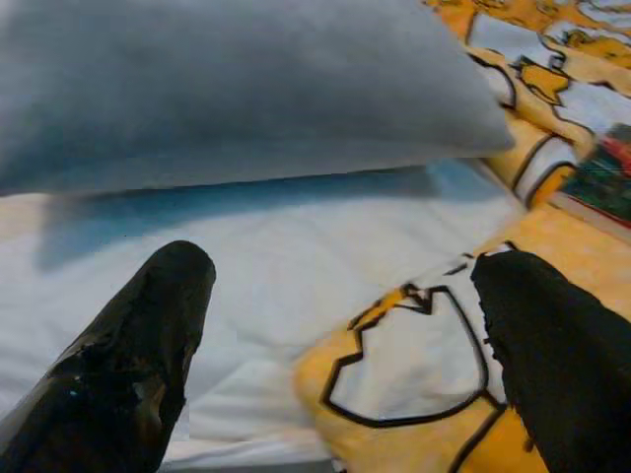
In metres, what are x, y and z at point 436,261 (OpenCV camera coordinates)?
(0.101, 0.024, 0.330)

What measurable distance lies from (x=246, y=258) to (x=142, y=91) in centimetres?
14.2

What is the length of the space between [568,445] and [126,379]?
0.073 m

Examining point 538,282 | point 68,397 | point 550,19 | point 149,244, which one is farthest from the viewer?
point 550,19

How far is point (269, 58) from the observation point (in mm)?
271

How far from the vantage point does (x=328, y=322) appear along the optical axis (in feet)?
0.980

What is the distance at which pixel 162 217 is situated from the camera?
1.114 feet

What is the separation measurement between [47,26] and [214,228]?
6.87 inches

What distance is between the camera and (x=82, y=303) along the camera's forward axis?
0.290 meters

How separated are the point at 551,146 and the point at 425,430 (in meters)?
0.291

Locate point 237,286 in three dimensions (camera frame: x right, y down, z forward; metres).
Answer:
(-0.060, 0.041, 0.308)

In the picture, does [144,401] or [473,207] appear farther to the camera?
[473,207]

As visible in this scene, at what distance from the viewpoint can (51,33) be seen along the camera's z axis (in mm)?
247

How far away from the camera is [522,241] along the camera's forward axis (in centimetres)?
31.4

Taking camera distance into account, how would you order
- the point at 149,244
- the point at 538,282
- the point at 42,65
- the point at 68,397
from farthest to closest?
1. the point at 149,244
2. the point at 42,65
3. the point at 538,282
4. the point at 68,397

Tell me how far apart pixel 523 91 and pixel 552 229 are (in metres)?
0.180

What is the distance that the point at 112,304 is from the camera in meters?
0.072

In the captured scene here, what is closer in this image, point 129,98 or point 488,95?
point 129,98

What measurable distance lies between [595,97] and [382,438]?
44.1cm

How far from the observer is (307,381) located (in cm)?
25.9

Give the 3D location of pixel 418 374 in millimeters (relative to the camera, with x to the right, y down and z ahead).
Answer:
(69, 94, 264)

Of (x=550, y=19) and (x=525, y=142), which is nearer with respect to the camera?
(x=525, y=142)

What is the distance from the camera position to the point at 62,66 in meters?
0.244
